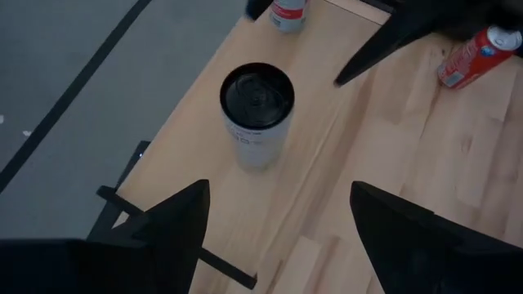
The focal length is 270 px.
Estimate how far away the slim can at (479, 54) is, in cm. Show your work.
Physical size ≈ 6.2 cm
Edge pixels: (470, 40), (489, 70)
Size in pixels = √((489 − 470)² + (70 − 40)²) = 36 px
Distance from the camera = focal length × physical size / size in pixels = 270 × 6.2 / 36 = 46.5 cm
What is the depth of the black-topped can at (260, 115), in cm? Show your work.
Physical size ≈ 4.9 cm
Edge pixels: (223, 115), (291, 115)
Size in pixels = 291 − 223 = 68 px
Distance from the camera = focal length × physical size / size in pixels = 270 × 4.9 / 68 = 19.5 cm
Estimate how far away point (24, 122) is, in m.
1.369
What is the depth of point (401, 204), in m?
0.082
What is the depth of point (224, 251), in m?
0.305
